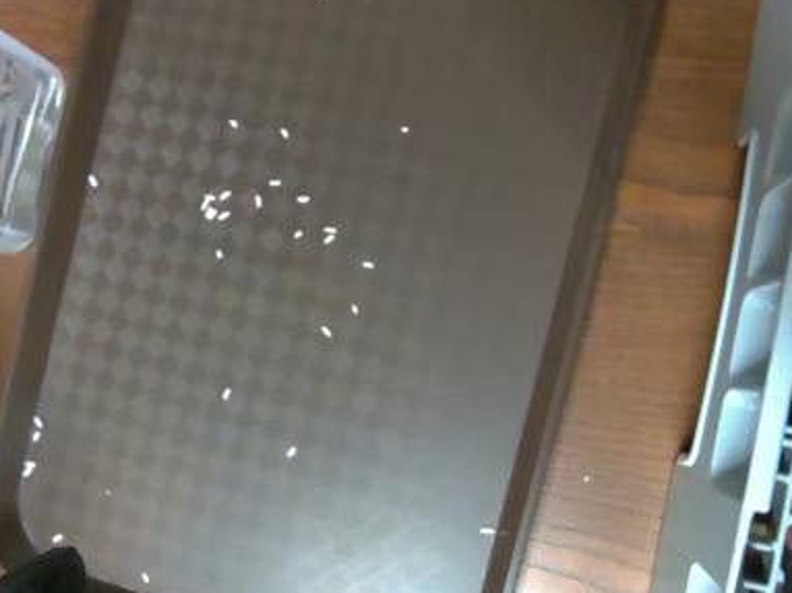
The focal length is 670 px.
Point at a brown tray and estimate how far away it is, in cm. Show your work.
Position in the image: (292, 515)
Endpoints: (43, 232), (569, 363)
Size in pixels = √((569 − 43)² + (363 − 232)²) = 542 px
Real size ≈ 30.4 cm
Distance from the camera = focal length × real size / size in pixels = 670 × 30.4 / 542 = 37.6 cm
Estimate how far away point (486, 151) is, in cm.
34.1
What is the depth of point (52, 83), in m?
0.373
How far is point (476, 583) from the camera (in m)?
0.339
